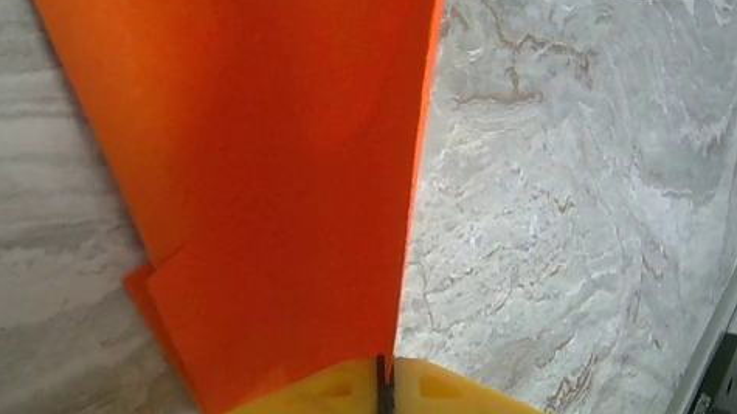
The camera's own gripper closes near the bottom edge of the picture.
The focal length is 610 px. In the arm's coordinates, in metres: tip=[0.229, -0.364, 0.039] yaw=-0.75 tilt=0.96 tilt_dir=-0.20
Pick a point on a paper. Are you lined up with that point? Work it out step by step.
Paper: pixel (259, 73)
Going straight down, the gripper lands at: (297, 368)
Error right in the picture ~ -0.009 m
Error up in the picture ~ 0.049 m
Picture right, in the arm's axes = (cos(yaw), sin(yaw)) = (cos(-0.75), sin(-0.75)) = (0.732, -0.682)
Picture up, in the arm's axes = (-sin(yaw), cos(yaw)) = (0.682, 0.732)
Move = error right * picture right + error up * picture up = -0.009 * (0.732, -0.682) + 0.049 * (0.682, 0.732) = (0.027, 0.042) m
New position = tip + move = (0.229, -0.364) + (0.027, 0.042) = (0.256, -0.322) m
Length of the move = sqrt(0.027**2 + 0.042**2) = 0.050 m
Lined up (within 0.02 m)? 0.050 >= 0.02, so no
